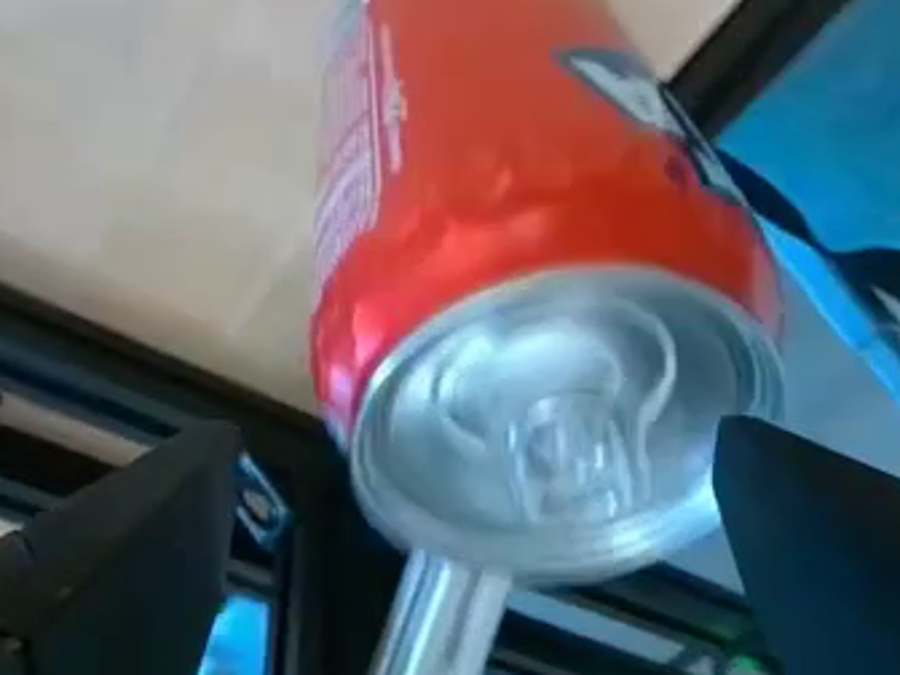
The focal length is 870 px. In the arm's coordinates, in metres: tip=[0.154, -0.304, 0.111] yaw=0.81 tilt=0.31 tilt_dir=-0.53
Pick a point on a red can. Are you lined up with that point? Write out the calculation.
Red can: at (534, 223)
Where the gripper would land: (476, 418)
Offset right in the image ≈ 0.007 m
Offset up in the image ≈ 0.027 m
Image right, in the arm's axes = (cos(yaw), sin(yaw)) = (cos(0.81), sin(0.81)) = (0.689, 0.724)
Image up, in the arm's axes = (-sin(yaw), cos(yaw)) = (-0.724, 0.689)
Move = offset right × image right + offset up × image up = 0.007 × (0.689, 0.724) + 0.027 × (-0.724, 0.689) = (-0.015, 0.024) m
Target = tip + move = (0.154, -0.304) + (-0.015, 0.024) = (0.139, -0.280) m
Distance to move = √((-0.015)² + 0.024²) = 0.028 m
Lined up (within 0.02 m)? 0.028 ≥ 0.02, so no
